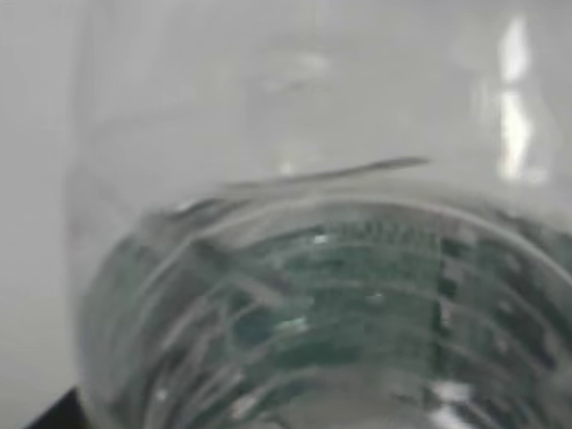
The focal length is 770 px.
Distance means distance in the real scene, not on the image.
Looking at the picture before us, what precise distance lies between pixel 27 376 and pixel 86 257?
53mm

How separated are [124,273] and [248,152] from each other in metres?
0.094

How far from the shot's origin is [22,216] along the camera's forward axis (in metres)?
0.273

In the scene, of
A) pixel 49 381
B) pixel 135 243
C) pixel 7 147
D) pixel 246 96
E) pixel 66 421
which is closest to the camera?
pixel 66 421

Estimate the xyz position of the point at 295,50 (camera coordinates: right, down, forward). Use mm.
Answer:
(5, -90, 416)

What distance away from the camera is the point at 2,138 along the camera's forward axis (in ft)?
1.060

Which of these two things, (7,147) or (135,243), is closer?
(135,243)

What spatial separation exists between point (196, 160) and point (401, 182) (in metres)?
0.083

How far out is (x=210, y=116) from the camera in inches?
13.61

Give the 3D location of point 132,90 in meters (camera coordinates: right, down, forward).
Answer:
(-0.072, -0.059, 0.366)

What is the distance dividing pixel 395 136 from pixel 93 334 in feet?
0.569

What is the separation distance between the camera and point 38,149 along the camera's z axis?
0.316 m

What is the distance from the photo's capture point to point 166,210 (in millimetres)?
274

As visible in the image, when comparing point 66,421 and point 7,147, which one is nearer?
point 66,421

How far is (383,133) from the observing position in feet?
1.134

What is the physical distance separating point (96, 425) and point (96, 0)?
16.70 inches

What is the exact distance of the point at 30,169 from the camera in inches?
11.85

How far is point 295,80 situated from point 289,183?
10.7cm

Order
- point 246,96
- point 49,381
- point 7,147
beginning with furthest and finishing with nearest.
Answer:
1. point 246,96
2. point 7,147
3. point 49,381

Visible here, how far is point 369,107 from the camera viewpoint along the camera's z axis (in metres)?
0.368

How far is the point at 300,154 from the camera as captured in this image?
321 mm

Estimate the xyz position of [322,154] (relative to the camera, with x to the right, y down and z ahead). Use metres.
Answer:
(0.015, -0.025, 0.323)
